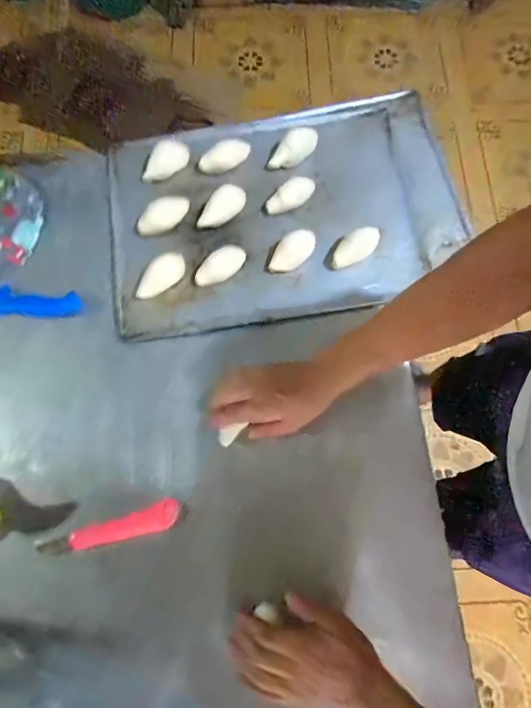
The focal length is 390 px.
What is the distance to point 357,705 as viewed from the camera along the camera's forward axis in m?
0.377

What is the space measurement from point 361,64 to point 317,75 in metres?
0.192

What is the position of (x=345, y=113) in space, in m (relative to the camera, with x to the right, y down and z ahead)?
(0.128, -0.386, 0.621)

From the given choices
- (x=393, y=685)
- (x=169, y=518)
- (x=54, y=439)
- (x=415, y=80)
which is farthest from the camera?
(x=415, y=80)

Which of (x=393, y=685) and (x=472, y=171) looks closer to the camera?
(x=393, y=685)

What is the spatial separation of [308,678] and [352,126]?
2.403ft

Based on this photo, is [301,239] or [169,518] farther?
[301,239]

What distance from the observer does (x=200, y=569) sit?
61.8 cm

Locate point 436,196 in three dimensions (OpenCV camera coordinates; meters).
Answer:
(0.261, -0.239, 0.591)

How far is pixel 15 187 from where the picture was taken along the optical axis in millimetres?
580

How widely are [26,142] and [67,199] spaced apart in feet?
4.534

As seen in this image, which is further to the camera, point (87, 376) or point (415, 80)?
point (415, 80)

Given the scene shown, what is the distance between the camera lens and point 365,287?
1.844 ft

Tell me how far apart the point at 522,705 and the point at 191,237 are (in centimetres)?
153.7

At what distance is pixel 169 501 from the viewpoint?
510 mm

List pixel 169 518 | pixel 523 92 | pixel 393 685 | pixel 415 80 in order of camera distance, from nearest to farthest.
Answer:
1. pixel 393 685
2. pixel 169 518
3. pixel 523 92
4. pixel 415 80

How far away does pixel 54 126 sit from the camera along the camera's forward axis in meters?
1.705

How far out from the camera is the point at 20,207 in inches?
22.55

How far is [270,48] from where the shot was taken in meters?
1.638

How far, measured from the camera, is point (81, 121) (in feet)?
5.621

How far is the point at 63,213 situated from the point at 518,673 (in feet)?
5.395

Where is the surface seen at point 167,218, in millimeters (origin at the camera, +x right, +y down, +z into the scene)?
(-142, -197, 561)

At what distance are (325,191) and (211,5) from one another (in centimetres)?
157.5
